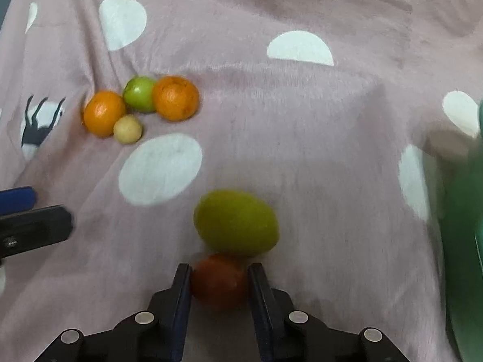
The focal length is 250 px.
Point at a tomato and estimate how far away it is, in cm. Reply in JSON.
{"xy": [219, 283], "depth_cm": 10.4}
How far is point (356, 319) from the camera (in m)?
0.093
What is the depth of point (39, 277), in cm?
13.7
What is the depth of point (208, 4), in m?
0.205
